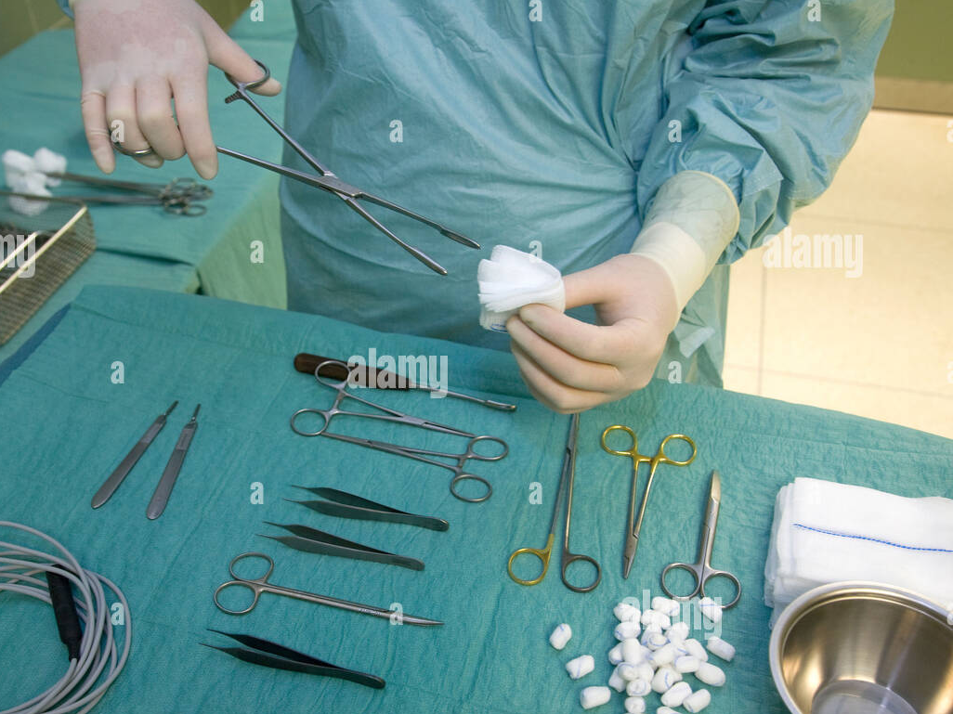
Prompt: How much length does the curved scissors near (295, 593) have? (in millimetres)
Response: 164 millimetres

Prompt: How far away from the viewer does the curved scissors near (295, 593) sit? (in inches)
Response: 33.4 inches

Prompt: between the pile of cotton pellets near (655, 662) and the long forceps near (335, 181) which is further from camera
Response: the long forceps

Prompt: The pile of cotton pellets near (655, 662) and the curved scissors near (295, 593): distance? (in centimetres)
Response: 25.4 centimetres

